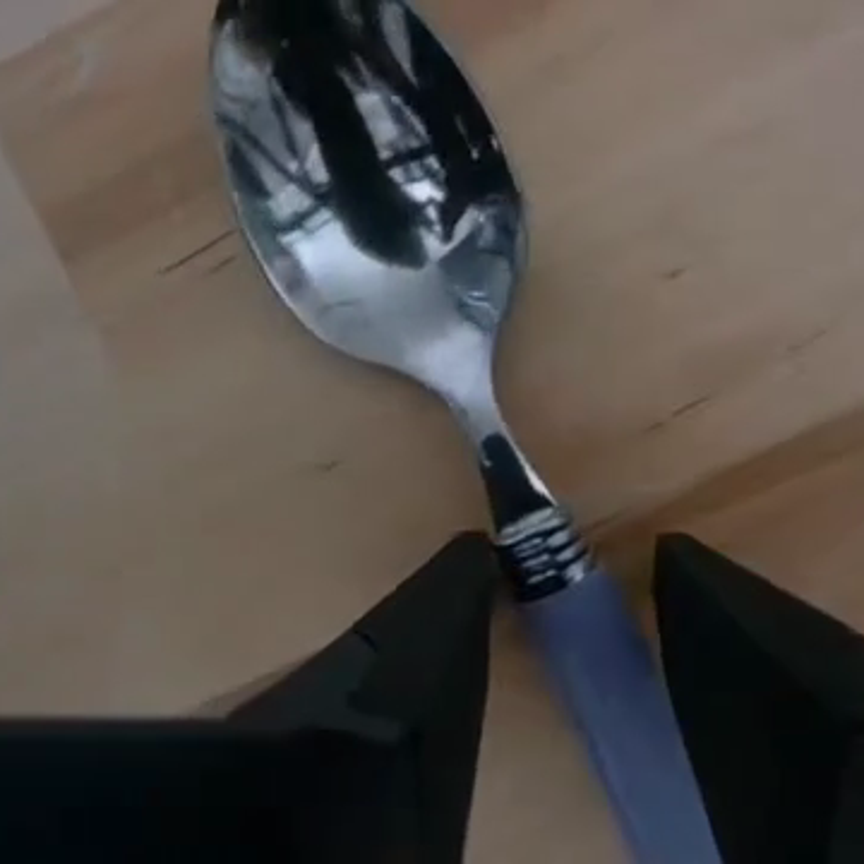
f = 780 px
Operator: Find the gripper displacement, left-right and up-down in the camera view, that aligns it with the silver spoon.
Robot: Left: 2.6cm / up: 5.1cm.
Operator: how far is the blue handle away from the gripper tips
Robot: Approx. 1.3cm.
